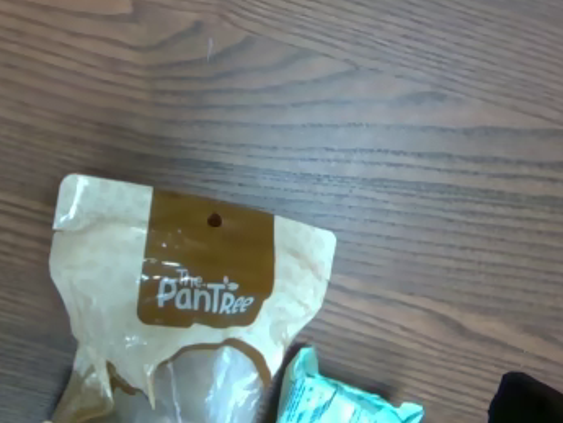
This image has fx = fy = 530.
What's the left-right separation from the fingertips to the brown pouch at (193,281) (inches)? Just the number. Use signs: + is right.
=> -0.8
Does the TCP fall short of the brown pouch at (193,281) after 3 in along its heading?
=> Yep.
